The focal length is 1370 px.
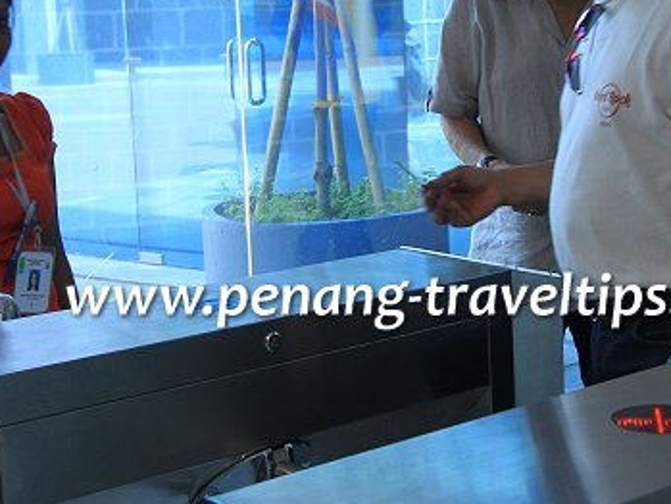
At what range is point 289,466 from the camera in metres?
1.78

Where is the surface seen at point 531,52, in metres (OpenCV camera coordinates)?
(0.37, -0.37, 2.53)

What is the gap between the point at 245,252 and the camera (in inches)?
184

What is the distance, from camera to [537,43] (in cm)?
253

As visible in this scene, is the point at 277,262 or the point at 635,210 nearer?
the point at 635,210

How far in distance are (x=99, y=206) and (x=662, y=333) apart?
410cm

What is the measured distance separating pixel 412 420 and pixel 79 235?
3.96 m

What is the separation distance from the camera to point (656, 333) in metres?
1.73

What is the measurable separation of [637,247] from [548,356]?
347 mm

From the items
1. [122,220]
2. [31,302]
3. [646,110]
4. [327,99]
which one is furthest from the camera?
[122,220]

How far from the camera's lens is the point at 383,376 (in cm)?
186

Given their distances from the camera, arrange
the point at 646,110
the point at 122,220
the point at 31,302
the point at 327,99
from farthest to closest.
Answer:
1. the point at 122,220
2. the point at 327,99
3. the point at 31,302
4. the point at 646,110

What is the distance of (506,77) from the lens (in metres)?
2.54

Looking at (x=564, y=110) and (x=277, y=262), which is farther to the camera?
(x=277, y=262)

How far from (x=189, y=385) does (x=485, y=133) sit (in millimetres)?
1078

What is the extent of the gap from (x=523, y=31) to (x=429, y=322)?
85 centimetres

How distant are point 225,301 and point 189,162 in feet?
10.6

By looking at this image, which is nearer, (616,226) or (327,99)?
(616,226)

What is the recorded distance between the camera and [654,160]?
166cm

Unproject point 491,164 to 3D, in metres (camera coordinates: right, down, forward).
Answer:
(0.28, -0.16, 2.49)

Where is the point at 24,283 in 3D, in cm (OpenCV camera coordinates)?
(-51, 5, 229)

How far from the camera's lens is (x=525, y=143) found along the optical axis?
2560mm

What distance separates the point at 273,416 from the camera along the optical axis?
5.83ft
